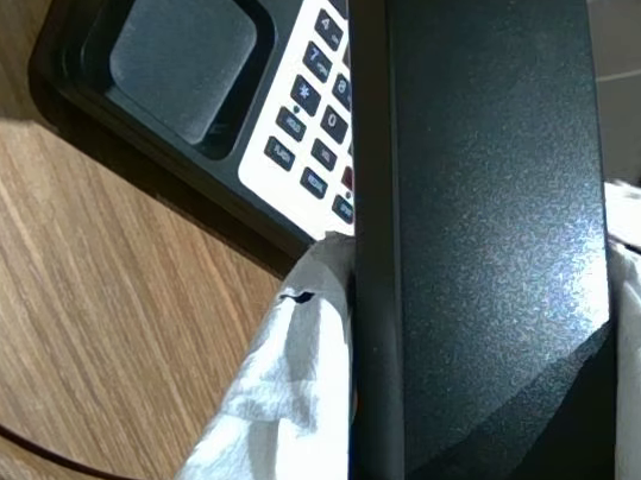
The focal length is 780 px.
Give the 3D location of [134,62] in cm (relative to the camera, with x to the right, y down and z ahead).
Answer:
(-5.5, -5.4, 24.8)

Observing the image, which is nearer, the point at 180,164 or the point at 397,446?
the point at 397,446

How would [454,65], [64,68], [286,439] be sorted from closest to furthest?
[286,439] → [454,65] → [64,68]

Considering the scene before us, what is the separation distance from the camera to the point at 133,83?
0.248 meters

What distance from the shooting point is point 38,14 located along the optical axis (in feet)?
0.837

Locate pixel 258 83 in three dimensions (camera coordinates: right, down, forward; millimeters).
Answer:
(-20, -55, 282)

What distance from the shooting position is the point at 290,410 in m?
0.081

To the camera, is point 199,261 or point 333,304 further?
point 199,261

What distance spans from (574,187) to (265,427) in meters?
0.052

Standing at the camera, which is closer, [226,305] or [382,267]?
[382,267]

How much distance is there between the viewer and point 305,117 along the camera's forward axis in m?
0.300

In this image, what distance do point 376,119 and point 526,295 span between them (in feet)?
0.098

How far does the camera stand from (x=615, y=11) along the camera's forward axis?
90.5 cm

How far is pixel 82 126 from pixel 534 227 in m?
0.198

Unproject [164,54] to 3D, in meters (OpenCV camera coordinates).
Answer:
(-0.047, -0.058, 0.255)

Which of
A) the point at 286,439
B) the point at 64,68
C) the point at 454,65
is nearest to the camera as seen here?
the point at 286,439

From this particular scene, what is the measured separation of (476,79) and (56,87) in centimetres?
17.3

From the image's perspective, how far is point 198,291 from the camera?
300 mm

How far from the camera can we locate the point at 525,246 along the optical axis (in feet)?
0.319

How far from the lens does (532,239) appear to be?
98mm

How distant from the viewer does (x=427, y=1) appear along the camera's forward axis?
104 mm
